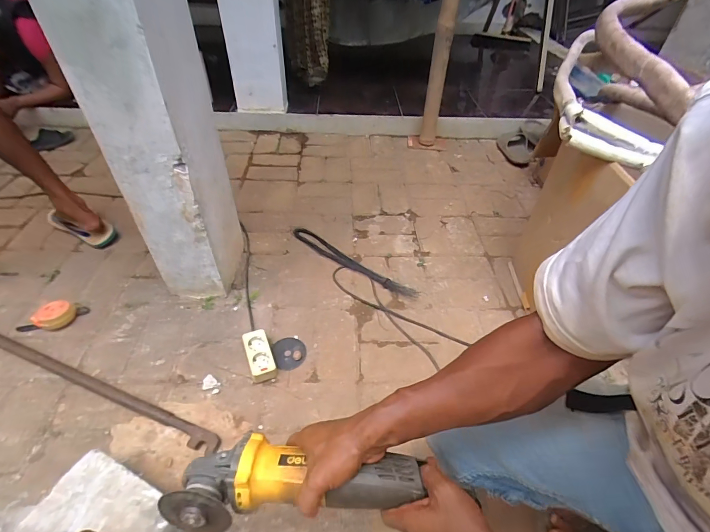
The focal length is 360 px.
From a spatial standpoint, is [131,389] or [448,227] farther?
[448,227]

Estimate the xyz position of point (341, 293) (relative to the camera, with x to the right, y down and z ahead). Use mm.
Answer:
(-38, 79, 1046)

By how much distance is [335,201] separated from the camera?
140.9 centimetres

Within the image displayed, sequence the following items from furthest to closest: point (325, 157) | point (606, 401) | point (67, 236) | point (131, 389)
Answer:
point (325, 157), point (67, 236), point (131, 389), point (606, 401)

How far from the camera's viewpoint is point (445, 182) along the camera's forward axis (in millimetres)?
1550

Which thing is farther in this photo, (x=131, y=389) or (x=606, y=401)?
(x=131, y=389)

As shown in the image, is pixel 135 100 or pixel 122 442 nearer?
pixel 135 100

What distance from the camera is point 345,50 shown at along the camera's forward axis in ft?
7.377

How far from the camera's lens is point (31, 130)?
72.71 inches

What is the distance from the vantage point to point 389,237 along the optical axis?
4.089 ft

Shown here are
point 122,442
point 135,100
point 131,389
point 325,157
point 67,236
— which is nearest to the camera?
point 135,100

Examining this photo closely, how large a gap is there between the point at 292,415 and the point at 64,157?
5.323 ft

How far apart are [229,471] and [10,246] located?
126.8 cm

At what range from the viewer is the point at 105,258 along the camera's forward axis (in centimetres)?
111.7

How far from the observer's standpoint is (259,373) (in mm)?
820

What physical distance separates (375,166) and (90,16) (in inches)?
46.54

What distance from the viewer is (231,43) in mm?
1694

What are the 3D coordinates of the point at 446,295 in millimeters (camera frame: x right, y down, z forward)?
(269, 85, 1053)

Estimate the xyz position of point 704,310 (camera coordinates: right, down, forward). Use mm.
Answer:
(205, 26, 211)

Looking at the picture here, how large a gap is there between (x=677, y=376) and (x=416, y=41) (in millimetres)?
2546

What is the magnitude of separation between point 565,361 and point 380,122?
171.6 centimetres

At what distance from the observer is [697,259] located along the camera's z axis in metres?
0.212

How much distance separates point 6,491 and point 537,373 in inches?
36.77
